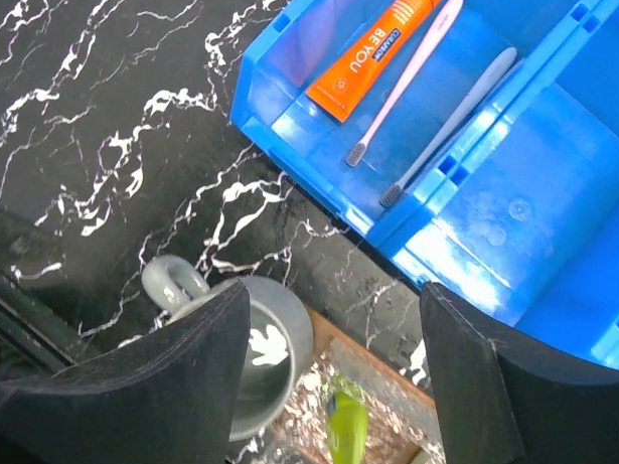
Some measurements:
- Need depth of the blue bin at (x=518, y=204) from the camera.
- 14.8 in.
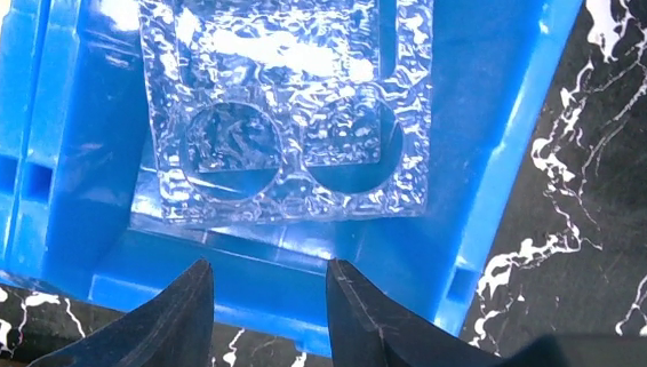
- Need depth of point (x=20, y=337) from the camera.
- 10.5 in.
